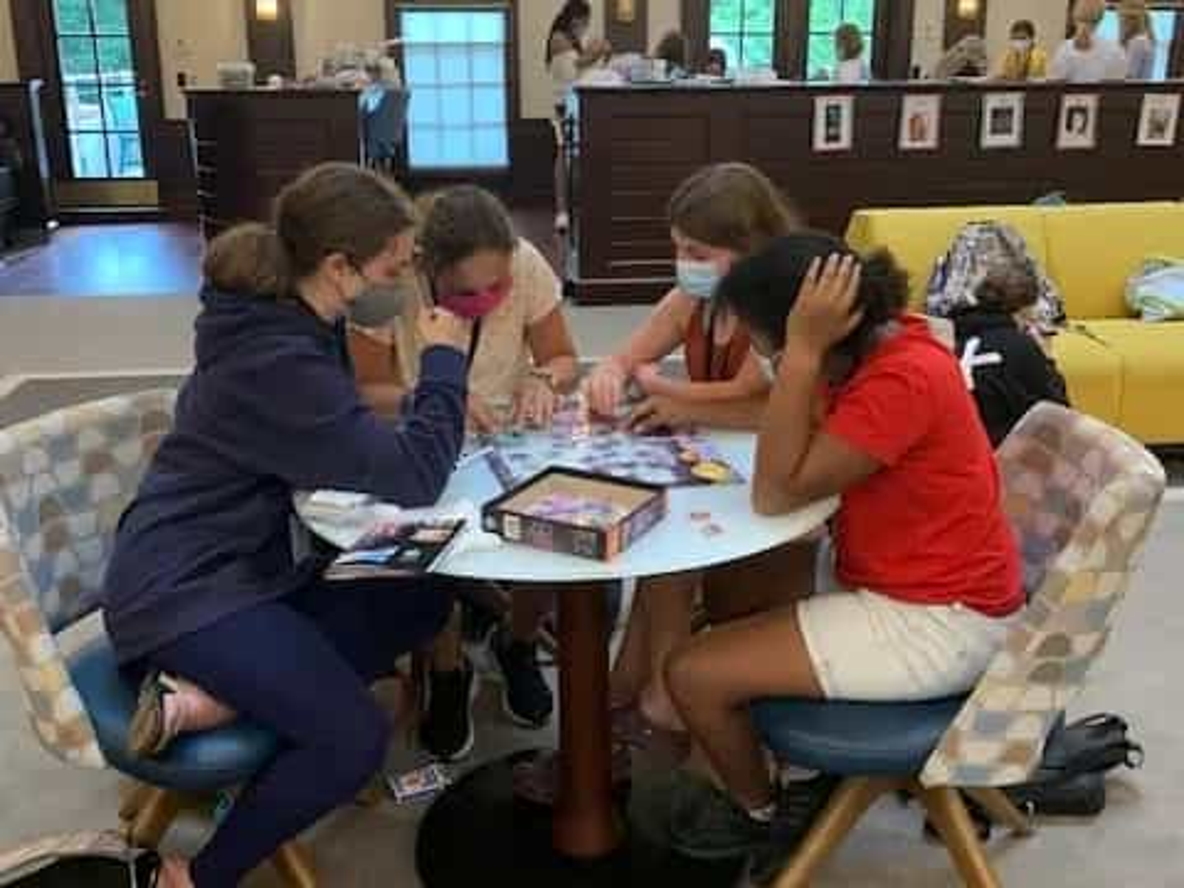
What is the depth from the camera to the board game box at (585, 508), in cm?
160.5
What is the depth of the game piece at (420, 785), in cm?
220.9
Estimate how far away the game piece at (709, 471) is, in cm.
184.2
